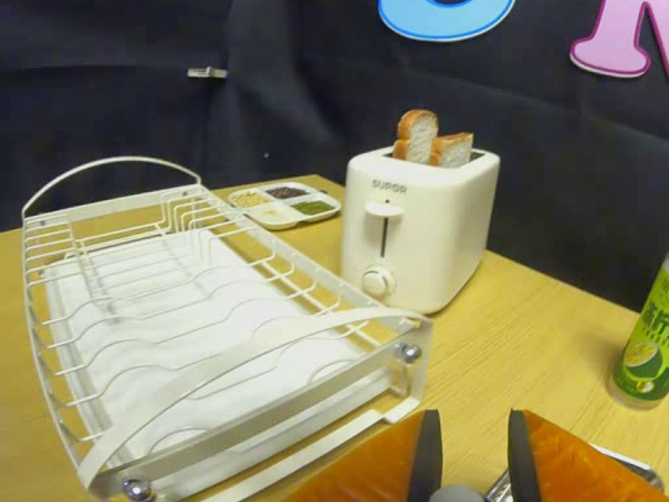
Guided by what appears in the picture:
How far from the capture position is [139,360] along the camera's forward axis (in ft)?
1.125

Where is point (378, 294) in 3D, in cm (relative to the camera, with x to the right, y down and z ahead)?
(4.2, 4.9, 41.5)

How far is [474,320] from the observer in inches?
16.61

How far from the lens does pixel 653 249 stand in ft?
1.512

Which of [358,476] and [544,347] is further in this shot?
[544,347]

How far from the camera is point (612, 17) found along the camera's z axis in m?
0.405

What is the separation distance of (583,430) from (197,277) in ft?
1.395

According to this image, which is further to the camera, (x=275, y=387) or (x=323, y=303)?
(x=323, y=303)

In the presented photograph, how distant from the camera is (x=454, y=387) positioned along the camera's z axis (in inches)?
13.01

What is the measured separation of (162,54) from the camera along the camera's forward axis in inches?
35.35

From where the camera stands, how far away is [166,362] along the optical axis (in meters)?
0.342

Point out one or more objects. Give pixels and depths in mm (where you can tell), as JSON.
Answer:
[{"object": "white wire dish rack", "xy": [195, 344]}, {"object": "white toaster", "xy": [417, 228], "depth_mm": 375}, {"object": "small divided tray", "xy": [284, 204], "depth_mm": 677}, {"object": "wooden table", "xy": [537, 344], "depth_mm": 378}]

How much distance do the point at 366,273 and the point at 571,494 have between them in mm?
342

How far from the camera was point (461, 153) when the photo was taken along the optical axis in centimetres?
44.9

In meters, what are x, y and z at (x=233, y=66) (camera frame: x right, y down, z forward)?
(-0.298, -0.522, 0.989)

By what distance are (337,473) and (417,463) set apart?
2.3cm

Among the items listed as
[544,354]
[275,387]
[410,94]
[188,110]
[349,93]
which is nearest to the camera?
[275,387]

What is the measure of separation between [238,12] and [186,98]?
28.2 centimetres
